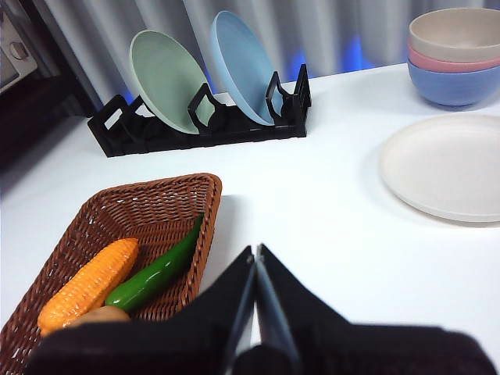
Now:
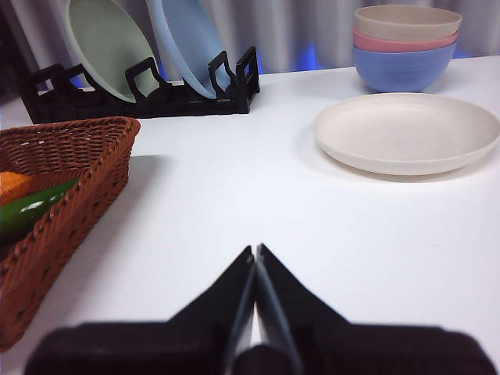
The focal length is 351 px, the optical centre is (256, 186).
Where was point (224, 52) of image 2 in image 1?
[276, 73]
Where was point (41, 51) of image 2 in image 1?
[97, 78]
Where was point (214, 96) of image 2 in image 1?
[272, 124]
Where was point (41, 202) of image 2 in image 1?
[160, 270]
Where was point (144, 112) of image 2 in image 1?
[207, 141]
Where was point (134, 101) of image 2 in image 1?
[197, 132]
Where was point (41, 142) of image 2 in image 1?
[134, 199]
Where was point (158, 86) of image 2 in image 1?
[214, 110]
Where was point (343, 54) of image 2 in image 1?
[393, 51]
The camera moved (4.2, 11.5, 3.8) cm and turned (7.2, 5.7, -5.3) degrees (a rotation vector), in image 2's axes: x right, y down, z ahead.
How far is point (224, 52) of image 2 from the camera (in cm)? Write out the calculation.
Same point in image 1: (276, 73)
Lens distortion: small
Without the rotation = (276, 73) rotated by (-7.2, -5.7, 5.3) degrees = (249, 121)
Disparity in y = 121 − 52 = 69 px
Pixels from centre = 121 − 186 = -65 px
Depth = (focal length × move down − pixels from centre × move ahead) / disparity = (351 × 11.5 − (-65) × 3.8) / 69 = (4036.5 − (-247)) / 69 = 4283.5 / 69 = 62.1 cm
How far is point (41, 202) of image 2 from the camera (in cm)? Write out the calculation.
Same point in image 1: (160, 270)
Lens distortion: small
Without the rotation = (160, 270) rotated by (-7.2, -5.7, 5.3) degrees = (107, 310)
Disparity in y = 310 − 202 = 108 px
Pixels from centre = 310 − 186 = 124 px
Depth = (focal length × move down − pixels from centre × move ahead) / disparity = (351 × 11.5 − 124 × 3.8) / 108 = (4036.5 − 471.2) / 108 = 3565.3 / 108 = 33.0 cm
